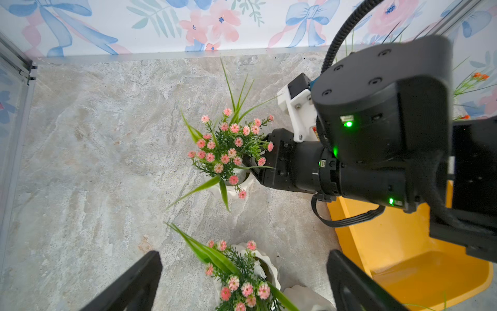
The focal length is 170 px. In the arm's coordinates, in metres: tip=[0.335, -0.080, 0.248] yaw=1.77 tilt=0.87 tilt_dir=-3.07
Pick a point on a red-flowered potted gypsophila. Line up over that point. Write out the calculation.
Red-flowered potted gypsophila: at (235, 264)
Spot straight below the gripper: (226, 241)
Gap right in the image ~ 0.005 m
Gap up in the image ~ -0.017 m
Image right, in the arm's axes = (cos(yaw), sin(yaw)) = (cos(1.77), sin(1.77)) = (-0.198, 0.980)
Image up, in the arm's axes = (-sin(yaw), cos(yaw)) = (-0.980, -0.198)
Move = gap right * image right + gap up * image up = 0.005 * (-0.198, 0.980) + (-0.017) * (-0.980, -0.198) = (0.016, 0.008) m
Goal = tip + move = (0.335, -0.080) + (0.016, 0.008) = (0.351, -0.072) m
Length of the move = sqrt(0.016**2 + 0.008**2) = 0.018 m
Lined up already (within 0.02 m)? 0.018 < 0.02, so yes
